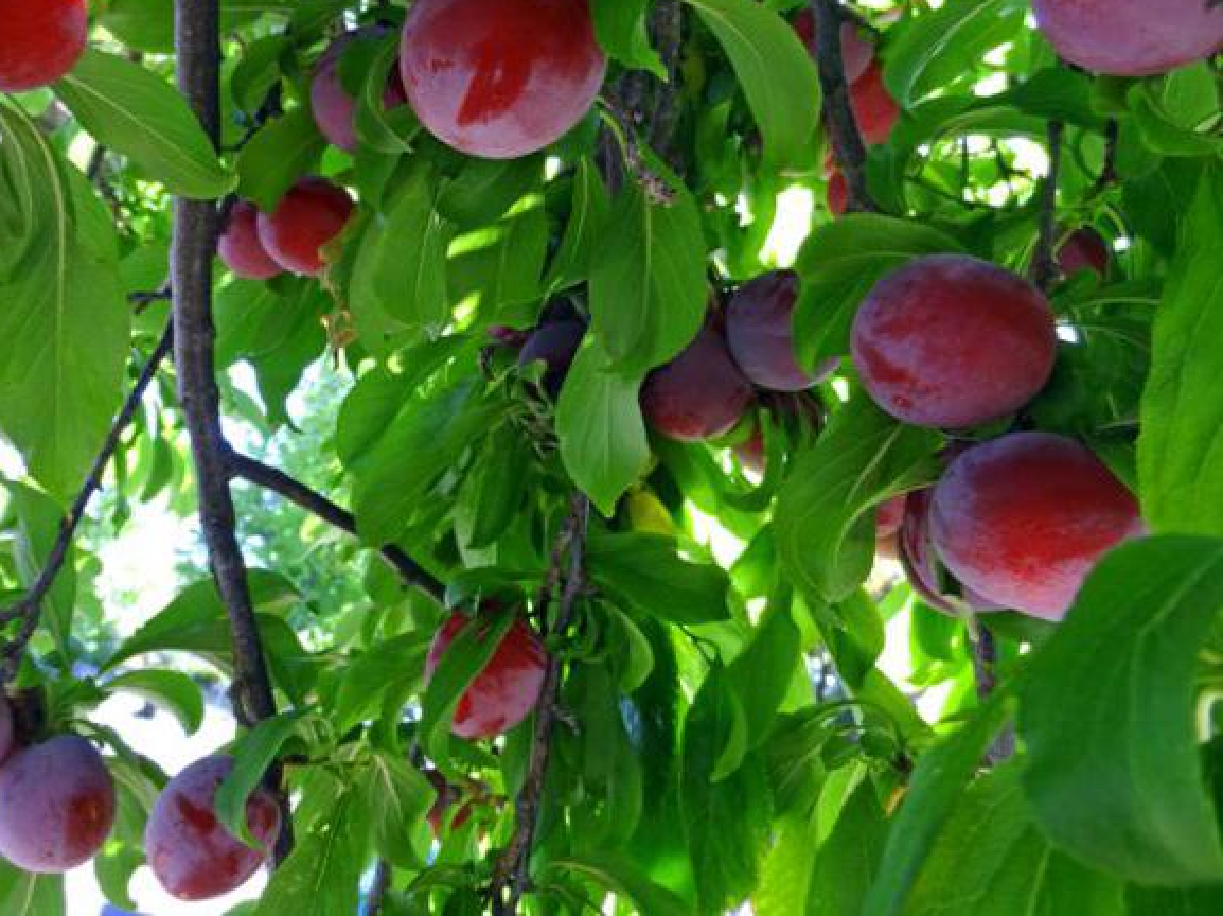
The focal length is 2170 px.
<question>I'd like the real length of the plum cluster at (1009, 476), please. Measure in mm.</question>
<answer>76</answer>
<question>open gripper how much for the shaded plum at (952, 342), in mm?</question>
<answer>42</answer>
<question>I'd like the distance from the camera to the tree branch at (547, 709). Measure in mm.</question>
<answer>555</answer>
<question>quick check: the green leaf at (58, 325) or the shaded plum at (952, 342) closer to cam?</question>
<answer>shaded plum</answer>
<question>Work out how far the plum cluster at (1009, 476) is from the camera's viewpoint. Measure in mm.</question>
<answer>430</answer>
